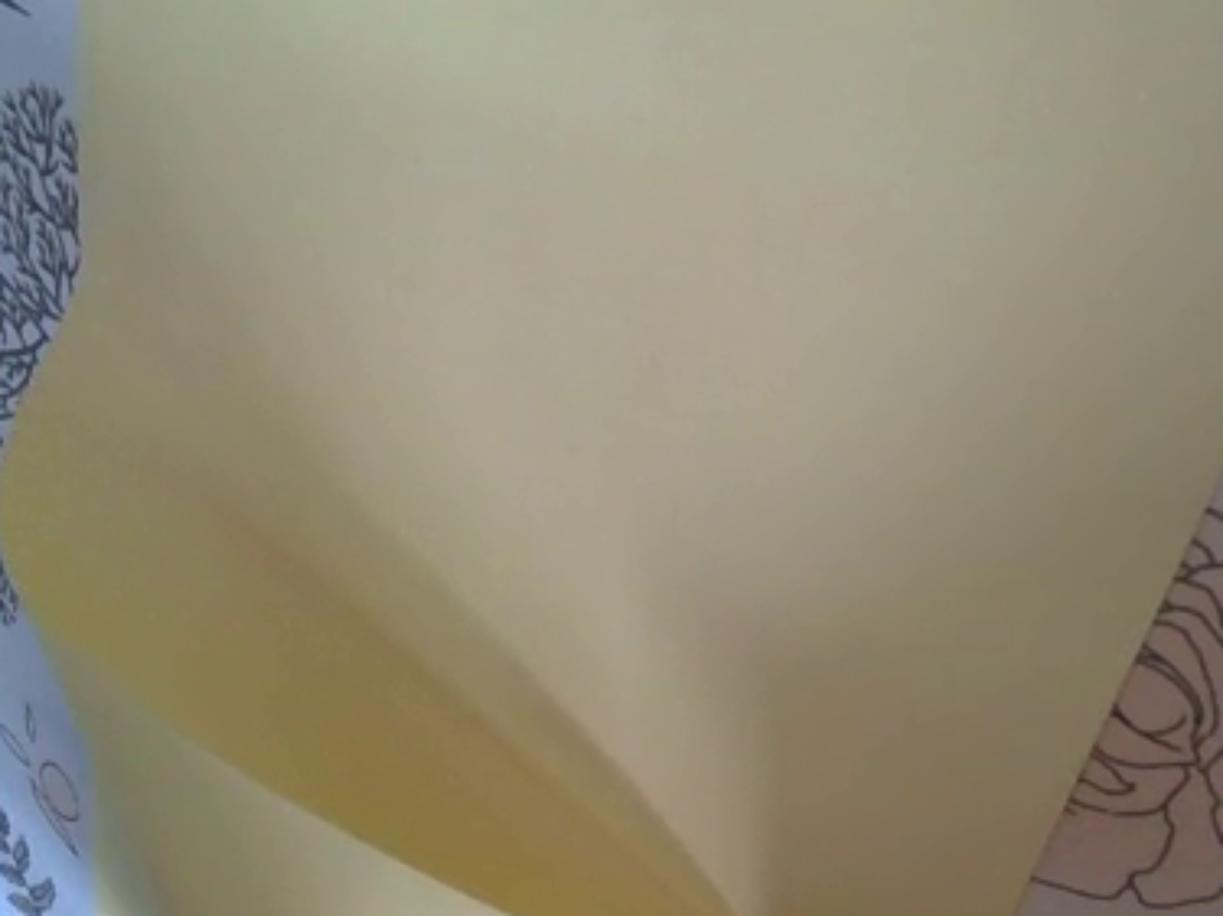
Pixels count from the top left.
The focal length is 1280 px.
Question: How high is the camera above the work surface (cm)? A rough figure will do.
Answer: ~6 cm.

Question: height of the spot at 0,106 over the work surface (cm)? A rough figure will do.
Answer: ~0 cm.

